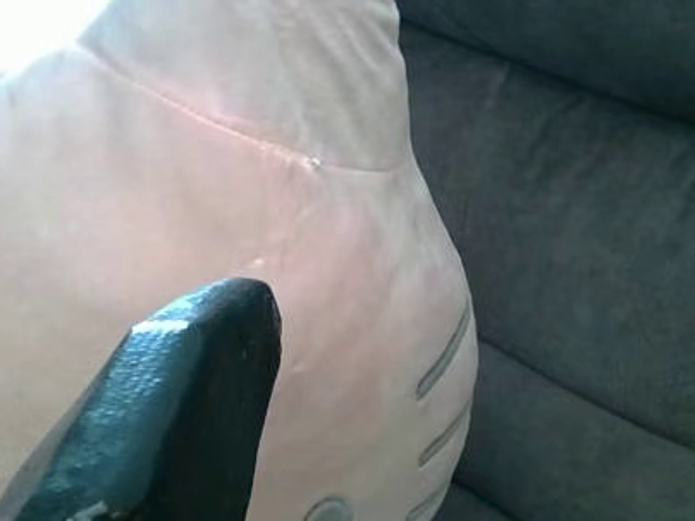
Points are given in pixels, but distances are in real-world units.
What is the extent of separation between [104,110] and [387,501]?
0.684ft

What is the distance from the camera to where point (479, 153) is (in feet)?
1.622

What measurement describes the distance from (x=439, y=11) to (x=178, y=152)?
0.329 m

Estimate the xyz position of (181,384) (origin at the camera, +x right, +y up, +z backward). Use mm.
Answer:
(-16, -12, -69)

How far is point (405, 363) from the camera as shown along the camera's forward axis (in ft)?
0.939

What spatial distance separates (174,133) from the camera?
24.6 centimetres

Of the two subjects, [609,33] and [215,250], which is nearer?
[215,250]

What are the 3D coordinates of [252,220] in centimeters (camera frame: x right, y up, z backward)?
(-3.3, 1.4, -24.9)

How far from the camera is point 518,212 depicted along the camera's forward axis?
0.476 metres

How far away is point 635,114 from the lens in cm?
44.7

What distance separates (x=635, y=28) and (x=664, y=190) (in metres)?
0.100

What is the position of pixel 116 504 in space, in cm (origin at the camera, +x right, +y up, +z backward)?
(-1.9, -2.0, -5.7)

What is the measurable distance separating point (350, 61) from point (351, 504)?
0.186 meters

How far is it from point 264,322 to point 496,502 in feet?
1.500

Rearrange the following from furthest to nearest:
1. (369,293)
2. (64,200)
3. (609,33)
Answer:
(609,33)
(369,293)
(64,200)

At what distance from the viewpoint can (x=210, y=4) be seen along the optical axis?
0.823 feet

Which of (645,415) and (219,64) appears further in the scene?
(645,415)

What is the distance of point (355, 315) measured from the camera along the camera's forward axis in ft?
0.870

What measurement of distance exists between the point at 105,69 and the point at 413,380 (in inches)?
6.57

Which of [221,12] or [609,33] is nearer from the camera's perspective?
[221,12]

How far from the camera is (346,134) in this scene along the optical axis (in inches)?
10.31

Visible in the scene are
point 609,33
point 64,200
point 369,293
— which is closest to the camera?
point 64,200

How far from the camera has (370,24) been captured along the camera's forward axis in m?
0.274
